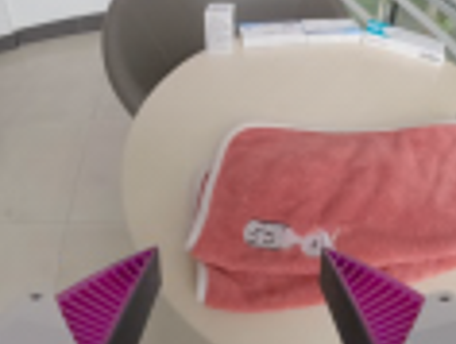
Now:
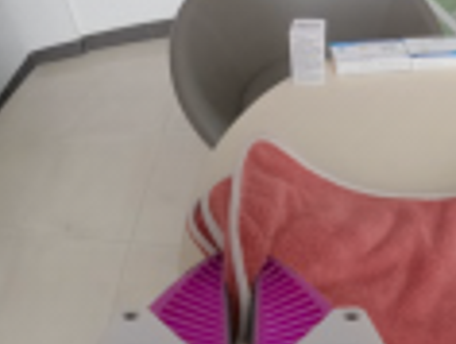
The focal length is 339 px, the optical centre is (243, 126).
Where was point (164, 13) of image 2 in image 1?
[95, 6]
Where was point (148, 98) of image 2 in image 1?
[78, 89]
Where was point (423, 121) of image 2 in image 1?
[311, 80]
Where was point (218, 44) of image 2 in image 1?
[146, 32]
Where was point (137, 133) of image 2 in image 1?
[67, 121]
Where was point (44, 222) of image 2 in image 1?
out of view
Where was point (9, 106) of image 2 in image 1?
out of view
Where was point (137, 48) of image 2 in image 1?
[66, 41]
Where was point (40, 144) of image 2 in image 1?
out of view
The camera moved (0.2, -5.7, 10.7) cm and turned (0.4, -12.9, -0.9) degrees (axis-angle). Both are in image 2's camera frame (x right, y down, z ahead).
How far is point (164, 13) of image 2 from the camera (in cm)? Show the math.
Match in image 1: (95, 6)
Lens distortion: too large to triangulate
Estimated depth ~ 233.9 cm
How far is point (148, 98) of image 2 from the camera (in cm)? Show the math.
Match in image 1: (78, 89)
Lens distortion: too large to triangulate
Estimated depth ~ 186.5 cm
